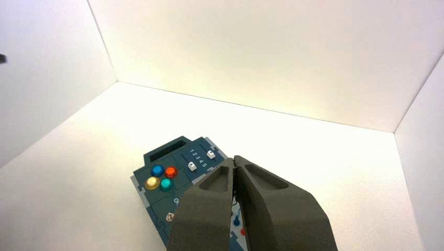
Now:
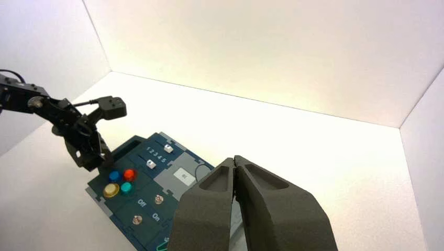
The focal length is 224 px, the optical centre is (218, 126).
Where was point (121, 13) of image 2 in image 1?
[129, 25]
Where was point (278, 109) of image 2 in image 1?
[277, 115]
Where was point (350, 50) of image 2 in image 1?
[343, 58]
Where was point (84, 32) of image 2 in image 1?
[93, 43]
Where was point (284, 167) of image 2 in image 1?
[283, 169]
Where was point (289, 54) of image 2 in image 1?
[286, 63]
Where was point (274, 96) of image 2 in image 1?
[273, 103]
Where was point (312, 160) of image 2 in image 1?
[310, 163]
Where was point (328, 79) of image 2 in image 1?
[324, 86]
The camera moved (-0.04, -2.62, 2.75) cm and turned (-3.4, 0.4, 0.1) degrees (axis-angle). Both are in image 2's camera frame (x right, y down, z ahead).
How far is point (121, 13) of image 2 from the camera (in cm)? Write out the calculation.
In image 1: (129, 25)
Lens distortion: small
Without the rotation = (129, 25) rotated by (3.4, -0.4, -0.1) degrees = (124, 8)
Shift in y = 8 - 13 = -5 px, too small to triangulate
Depth by eye ~ 76.4 cm
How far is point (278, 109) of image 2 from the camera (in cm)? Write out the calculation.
In image 1: (277, 115)
Lens distortion: small
Without the rotation = (277, 115) rotated by (3.4, -0.4, -0.1) degrees = (276, 102)
Shift in y = 102 - 109 = -7 px, too small to triangulate
Depth by eye ~ 75.9 cm
